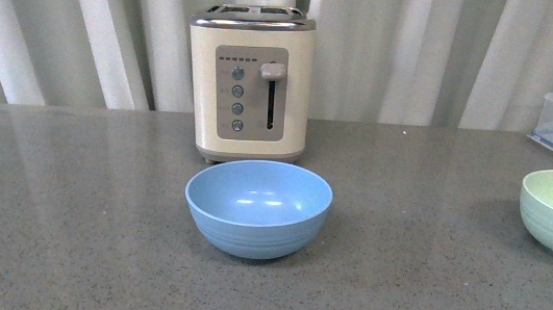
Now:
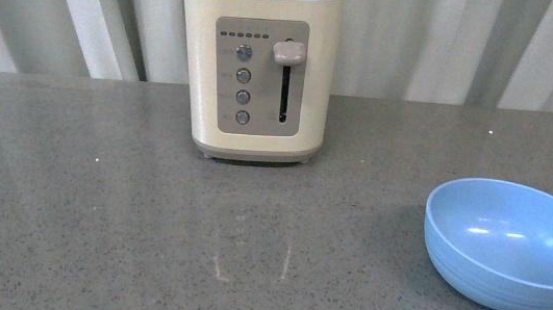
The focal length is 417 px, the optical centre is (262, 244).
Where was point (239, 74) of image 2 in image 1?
[233, 90]
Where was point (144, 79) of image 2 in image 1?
[154, 109]
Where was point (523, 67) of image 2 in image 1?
[475, 93]
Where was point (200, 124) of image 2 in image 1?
[202, 133]
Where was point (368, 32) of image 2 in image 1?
[343, 66]
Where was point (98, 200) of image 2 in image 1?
[118, 193]
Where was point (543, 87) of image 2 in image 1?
[494, 110]
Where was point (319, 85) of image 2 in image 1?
[298, 99]
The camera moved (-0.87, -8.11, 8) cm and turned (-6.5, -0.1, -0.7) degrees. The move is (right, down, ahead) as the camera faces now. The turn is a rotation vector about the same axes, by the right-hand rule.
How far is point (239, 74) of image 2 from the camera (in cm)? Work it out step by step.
Same point in image 1: (233, 90)
Lens distortion: small
Corrected for the turn = (233, 90) rotated by (6.5, 0.1, 0.7) degrees = (235, 33)
Shift in y = 33 − 74 = -41 px
Pixels from centre = 33 − 244 = -211 px
Depth = (focal length × move down − pixels from centre × move ahead) / shift = (417 × (-8.11) − (-211) × 8) / (-41) = (-3381.87 − (-1688)) / (-41) = -1693.87 / (-41) = 41.3 cm
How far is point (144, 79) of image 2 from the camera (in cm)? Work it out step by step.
Same point in image 1: (154, 109)
Lens distortion: small
Corrected for the turn = (154, 109) rotated by (6.5, 0.1, 0.7) degrees = (152, 53)
Shift in y = 53 − 79 = -26 px
Pixels from centre = 53 − 244 = -191 px
Depth = (focal length × move down − pixels from centre × move ahead) / shift = (417 × (-8.11) − (-191) × 8) / (-26) = (-3381.87 − (-1528)) / (-26) = -1853.87 / (-26) = 71.3 cm
